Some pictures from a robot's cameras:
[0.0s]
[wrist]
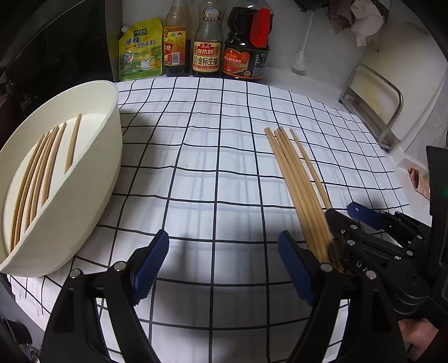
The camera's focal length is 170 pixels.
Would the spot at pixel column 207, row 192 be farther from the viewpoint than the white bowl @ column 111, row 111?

Yes

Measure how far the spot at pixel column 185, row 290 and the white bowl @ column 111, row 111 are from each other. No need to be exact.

16 cm

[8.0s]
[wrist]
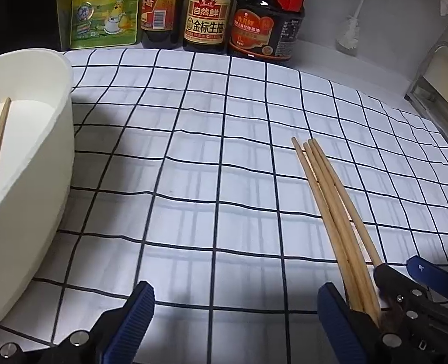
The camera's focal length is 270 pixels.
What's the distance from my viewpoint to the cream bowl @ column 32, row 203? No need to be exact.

11 cm

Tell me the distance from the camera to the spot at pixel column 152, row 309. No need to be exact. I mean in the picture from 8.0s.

11 cm

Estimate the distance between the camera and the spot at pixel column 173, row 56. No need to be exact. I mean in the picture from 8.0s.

32 cm

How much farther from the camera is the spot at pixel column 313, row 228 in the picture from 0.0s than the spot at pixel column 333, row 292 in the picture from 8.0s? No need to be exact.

6 cm

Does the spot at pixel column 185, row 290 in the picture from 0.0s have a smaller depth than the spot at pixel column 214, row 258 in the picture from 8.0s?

Yes

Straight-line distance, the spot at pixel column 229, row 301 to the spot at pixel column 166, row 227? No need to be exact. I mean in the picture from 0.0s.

9 cm

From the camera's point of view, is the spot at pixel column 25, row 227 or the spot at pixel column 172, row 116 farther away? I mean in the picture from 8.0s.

The spot at pixel column 172, row 116

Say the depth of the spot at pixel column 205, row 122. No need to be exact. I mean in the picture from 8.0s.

26 cm

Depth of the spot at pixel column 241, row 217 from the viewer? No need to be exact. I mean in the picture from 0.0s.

16 cm

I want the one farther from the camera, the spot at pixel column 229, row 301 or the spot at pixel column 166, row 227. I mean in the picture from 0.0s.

The spot at pixel column 166, row 227

